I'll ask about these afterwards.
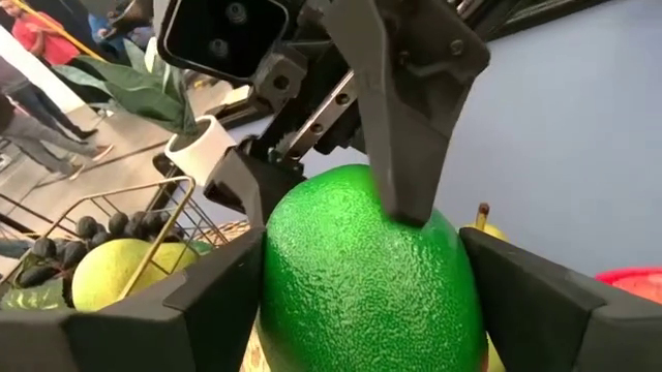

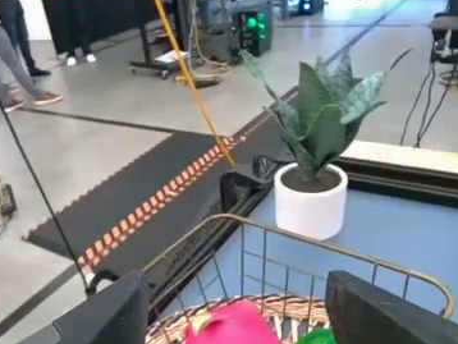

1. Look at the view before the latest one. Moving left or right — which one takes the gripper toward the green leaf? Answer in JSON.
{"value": "left"}
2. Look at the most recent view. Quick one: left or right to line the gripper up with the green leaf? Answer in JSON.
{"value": "right"}
